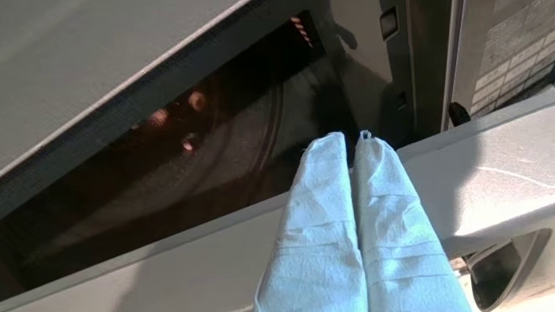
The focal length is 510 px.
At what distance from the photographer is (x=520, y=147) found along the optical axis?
0.113 meters

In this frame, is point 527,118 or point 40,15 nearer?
point 527,118

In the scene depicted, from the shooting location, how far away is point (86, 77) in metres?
0.169

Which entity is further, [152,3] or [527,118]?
[152,3]

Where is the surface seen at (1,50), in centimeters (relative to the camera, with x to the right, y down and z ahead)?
(-9.7, -3.7, 18.4)

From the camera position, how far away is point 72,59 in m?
0.173

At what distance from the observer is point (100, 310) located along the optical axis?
5.35 inches

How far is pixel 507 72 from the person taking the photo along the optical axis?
269 mm

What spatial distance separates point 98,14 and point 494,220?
0.456 ft

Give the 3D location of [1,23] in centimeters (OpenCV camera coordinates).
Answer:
(-9.9, -4.7, 18.7)

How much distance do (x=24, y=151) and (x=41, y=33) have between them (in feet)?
0.137

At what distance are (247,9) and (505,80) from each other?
0.183 metres

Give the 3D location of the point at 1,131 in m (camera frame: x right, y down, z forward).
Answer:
(-0.093, -0.008, 0.174)

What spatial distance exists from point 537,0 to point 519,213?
0.130 metres

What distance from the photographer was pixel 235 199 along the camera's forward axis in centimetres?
40.4

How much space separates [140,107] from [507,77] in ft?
0.654

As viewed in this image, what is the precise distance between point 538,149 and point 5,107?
0.538ft

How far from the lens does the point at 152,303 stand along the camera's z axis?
0.438ft

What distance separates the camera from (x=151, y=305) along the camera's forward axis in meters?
0.133

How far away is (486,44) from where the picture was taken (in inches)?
8.41
